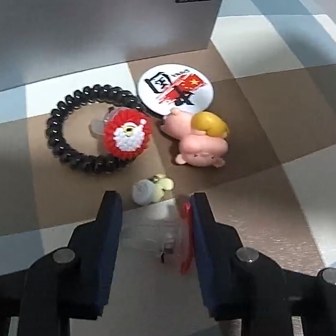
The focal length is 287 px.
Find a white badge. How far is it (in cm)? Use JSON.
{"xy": [176, 91], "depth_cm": 15.4}
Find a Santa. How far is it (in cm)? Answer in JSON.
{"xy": [128, 135], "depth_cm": 12.4}
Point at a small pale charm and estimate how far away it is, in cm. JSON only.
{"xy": [151, 189], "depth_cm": 12.2}
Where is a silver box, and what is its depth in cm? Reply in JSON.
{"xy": [60, 24], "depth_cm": 13.0}
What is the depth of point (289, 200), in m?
0.133
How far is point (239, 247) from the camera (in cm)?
8.2
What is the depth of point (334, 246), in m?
0.121
